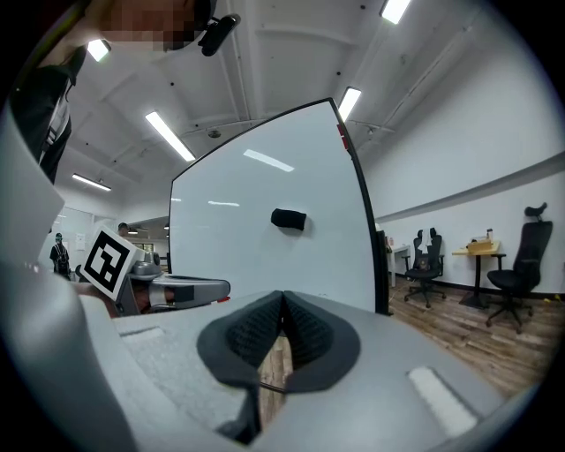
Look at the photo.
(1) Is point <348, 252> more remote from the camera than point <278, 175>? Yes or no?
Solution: no
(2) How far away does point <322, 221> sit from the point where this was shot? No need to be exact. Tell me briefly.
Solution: The depth is 421 mm.
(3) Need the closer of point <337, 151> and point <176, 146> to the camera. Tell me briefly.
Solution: Point <337, 151> is nearer.
